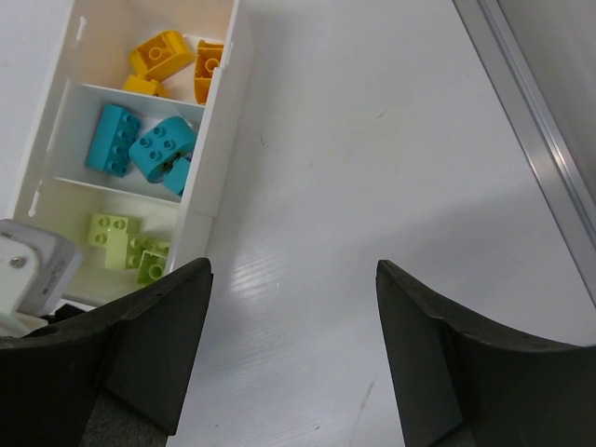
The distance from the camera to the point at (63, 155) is 32 cm.
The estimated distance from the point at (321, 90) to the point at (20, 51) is 34 cm.
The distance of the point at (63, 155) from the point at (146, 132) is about 8 cm.
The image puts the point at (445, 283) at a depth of 34 cm.
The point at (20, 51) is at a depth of 40 cm.
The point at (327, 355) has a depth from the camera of 34 cm.
